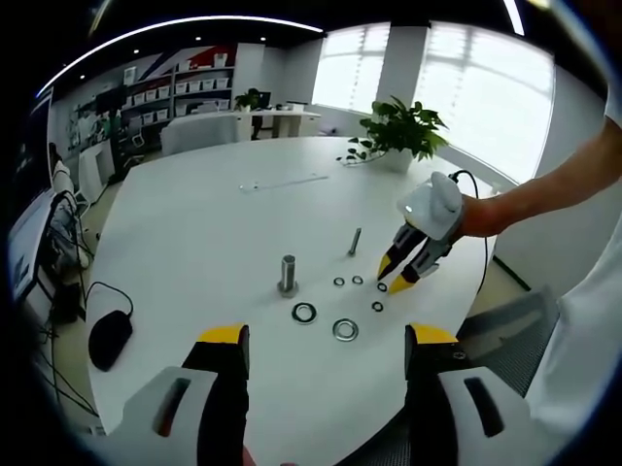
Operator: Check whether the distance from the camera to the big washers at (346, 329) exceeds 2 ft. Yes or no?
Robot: no
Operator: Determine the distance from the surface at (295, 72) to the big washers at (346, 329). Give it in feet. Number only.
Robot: 16.9
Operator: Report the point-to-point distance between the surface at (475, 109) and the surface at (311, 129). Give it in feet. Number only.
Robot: 7.8
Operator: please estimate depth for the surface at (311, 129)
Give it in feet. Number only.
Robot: 9.2
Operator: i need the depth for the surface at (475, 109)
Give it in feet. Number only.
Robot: 5.4
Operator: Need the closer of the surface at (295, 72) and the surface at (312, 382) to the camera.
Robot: surface at (312, 382)
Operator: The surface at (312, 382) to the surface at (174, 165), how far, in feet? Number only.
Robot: 2.9
